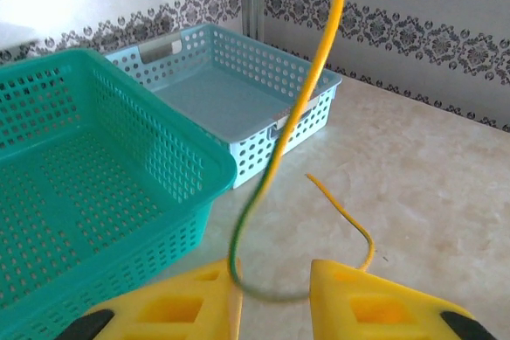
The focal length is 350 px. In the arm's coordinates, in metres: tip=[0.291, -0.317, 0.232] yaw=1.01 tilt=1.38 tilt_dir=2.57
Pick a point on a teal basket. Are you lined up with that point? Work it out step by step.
Teal basket: pixel (111, 180)
Going straight down, the gripper lands: below the picture
Offset right in the picture ≈ -0.190 m
Offset up in the picture ≈ 0.253 m
Picture right, in the arm's axes = (cos(yaw), sin(yaw)) = (cos(1.01), sin(1.01)) = (0.532, 0.847)
Picture up, in the arm's axes = (-sin(yaw), cos(yaw)) = (-0.847, 0.532)
Move = offset right * picture right + offset up * picture up = -0.190 * (0.532, 0.847) + 0.253 * (-0.847, 0.532) = (-0.315, -0.026) m
New position = tip + move = (0.291, -0.317) + (-0.315, -0.026) = (-0.024, -0.343) m
Length of the move = sqrt((-0.315)^2 + (-0.026)^2) = 0.316 m
Lined up (within 0.02 m)? 0.316 >= 0.02, so no
